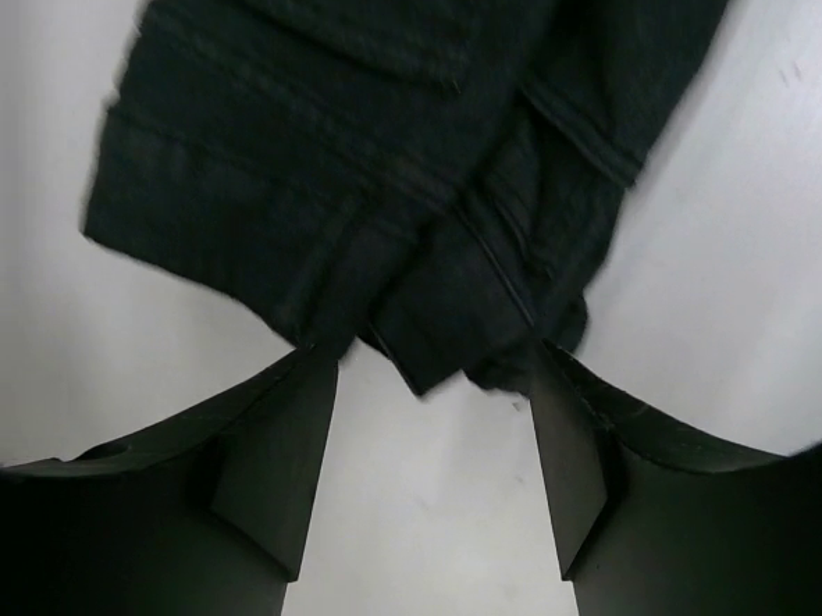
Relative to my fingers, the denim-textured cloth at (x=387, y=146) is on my left.
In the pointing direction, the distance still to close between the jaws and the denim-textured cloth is 8 cm.
